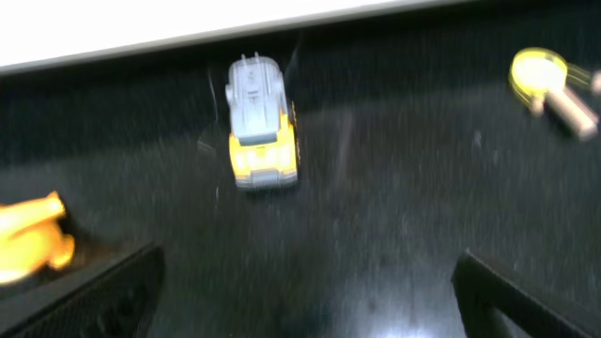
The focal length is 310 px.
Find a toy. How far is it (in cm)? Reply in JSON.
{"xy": [261, 115], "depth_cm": 24.4}
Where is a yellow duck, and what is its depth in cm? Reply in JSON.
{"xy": [36, 245], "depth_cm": 24.1}
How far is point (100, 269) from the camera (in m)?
0.08
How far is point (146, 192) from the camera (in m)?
0.30
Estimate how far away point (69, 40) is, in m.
0.26
